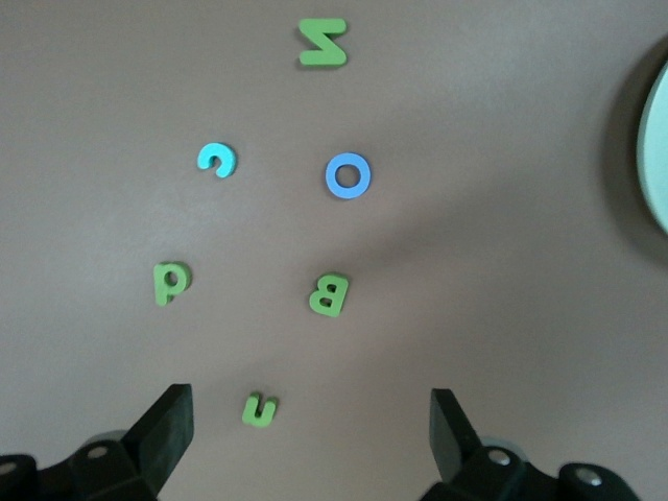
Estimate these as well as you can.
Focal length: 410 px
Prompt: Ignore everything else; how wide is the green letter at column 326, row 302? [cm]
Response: 2.1 centimetres wide.

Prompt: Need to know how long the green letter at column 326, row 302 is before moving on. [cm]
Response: Roughly 3.2 centimetres at its longest.

